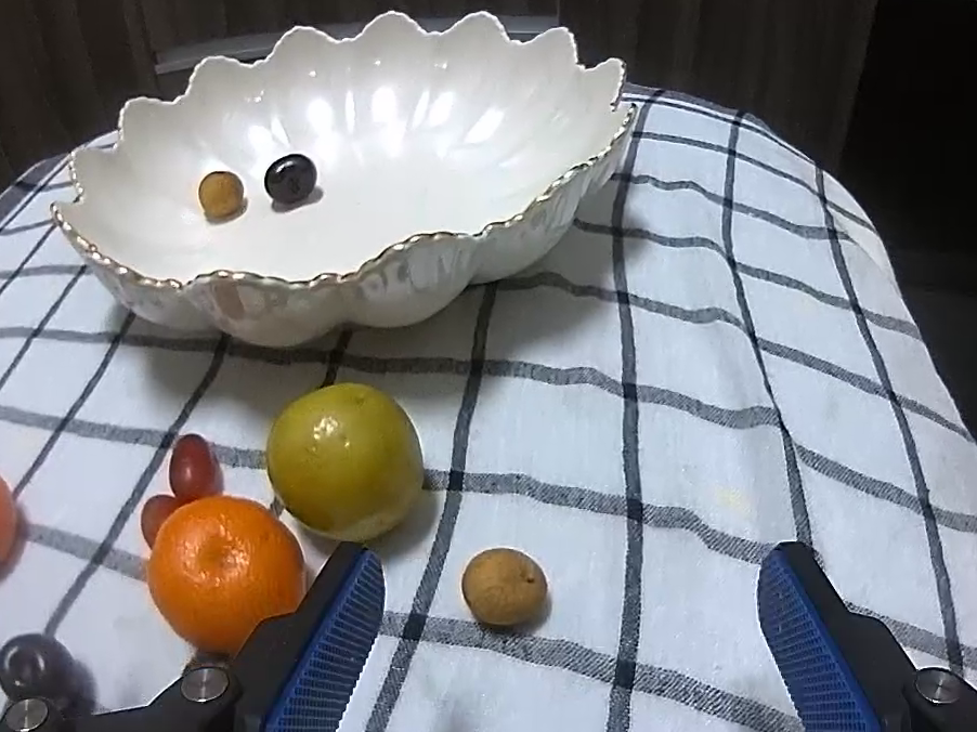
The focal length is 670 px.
After a horizontal flip of the image, would the small brown round fruit near (504, 588) sit on the right side of the dark purple grape near (292, 172)?
A. no B. yes
A
Which statement about distance from the camera is true: the dark purple grape near (292, 172) is nearer or the green-yellow fruit near (341, 452) is nearer?
A. the dark purple grape is nearer B. the green-yellow fruit is nearer
B
A curtain drawn sideways across the camera's view hides the green-yellow fruit near (341, 452) sooner than the small brown round fruit near (504, 588). Was it drawn from the left or right?
A. right B. left
B
Suppose a gap were cut just big enough for the small brown round fruit near (504, 588) to drop through. Could the green-yellow fruit near (341, 452) be dropped through it?
A. yes B. no
B
A slot cut to match the width of the green-yellow fruit near (341, 452) is used for the small brown round fruit near (504, 588). Is the slot too wide or too narrow for it?
A. too narrow B. too wide
B
